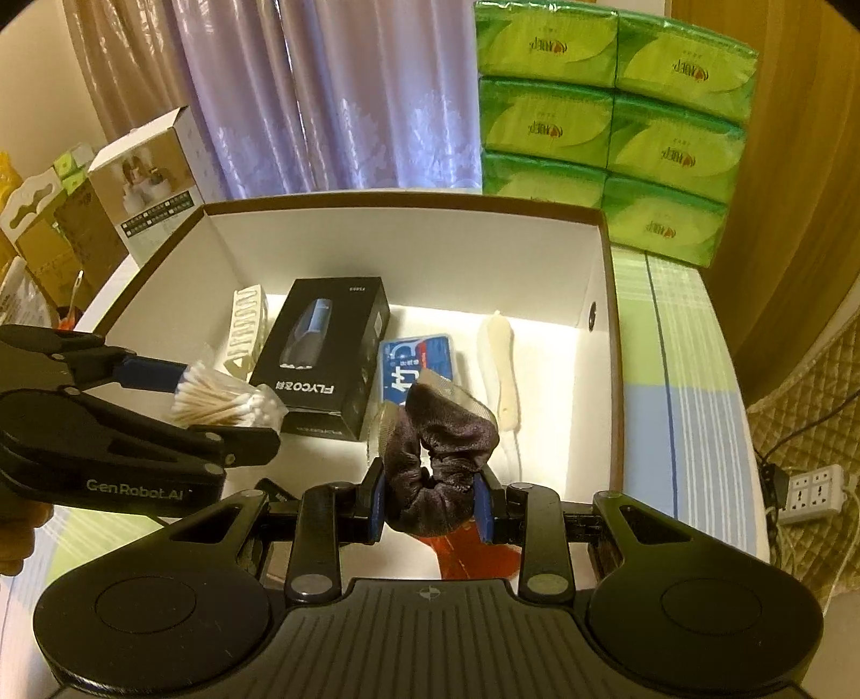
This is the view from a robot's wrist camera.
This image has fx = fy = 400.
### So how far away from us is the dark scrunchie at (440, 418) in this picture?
The estimated depth of the dark scrunchie at (440, 418) from the camera is 0.126 meters.

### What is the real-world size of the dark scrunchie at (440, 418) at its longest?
Judging from the image, the dark scrunchie at (440, 418) is about 0.050 meters long.

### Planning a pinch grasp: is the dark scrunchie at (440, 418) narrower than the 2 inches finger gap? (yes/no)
yes

